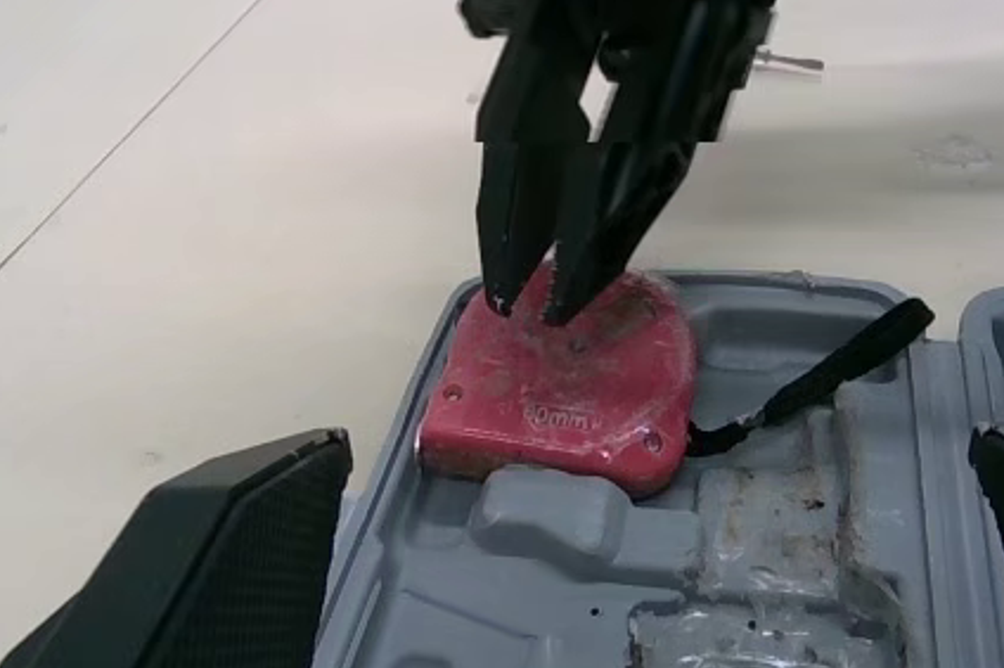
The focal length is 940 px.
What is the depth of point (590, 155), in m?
0.186
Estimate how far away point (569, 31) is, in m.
0.204
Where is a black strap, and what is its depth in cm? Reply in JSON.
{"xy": [891, 335], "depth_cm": 21.8}
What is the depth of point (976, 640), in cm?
17.2
